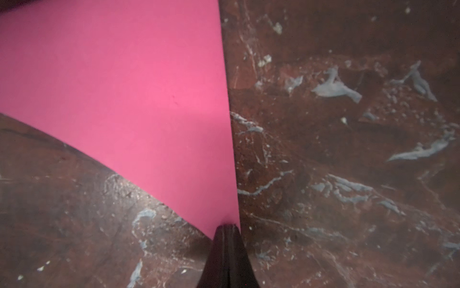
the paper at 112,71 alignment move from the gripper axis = 6 centimeters left, then 8 centimeters up
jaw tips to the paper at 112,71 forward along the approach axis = 2 centimeters
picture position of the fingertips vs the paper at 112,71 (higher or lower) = lower
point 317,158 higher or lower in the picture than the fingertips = higher
